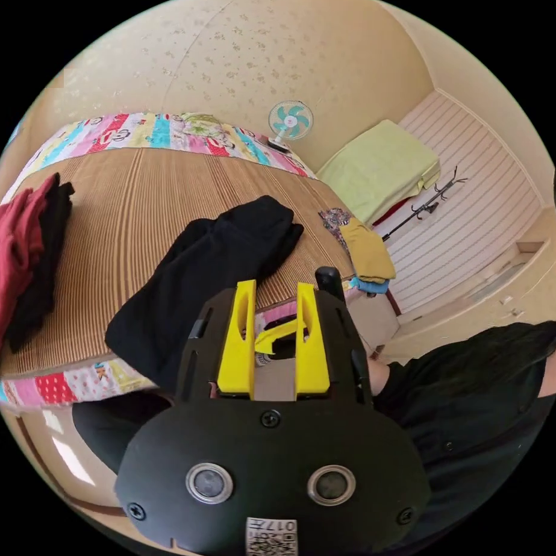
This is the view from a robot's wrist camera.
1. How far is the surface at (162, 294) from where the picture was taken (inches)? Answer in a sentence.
I'd say 11.0 in.
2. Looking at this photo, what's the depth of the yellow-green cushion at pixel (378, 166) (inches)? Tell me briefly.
Around 57.6 in.
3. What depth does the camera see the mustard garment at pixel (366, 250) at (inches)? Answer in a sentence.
That's 28.2 in.
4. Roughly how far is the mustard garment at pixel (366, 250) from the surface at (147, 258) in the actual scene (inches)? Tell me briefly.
31.8 in
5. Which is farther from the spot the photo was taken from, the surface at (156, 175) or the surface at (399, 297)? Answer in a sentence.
The surface at (399, 297) lies farther out.
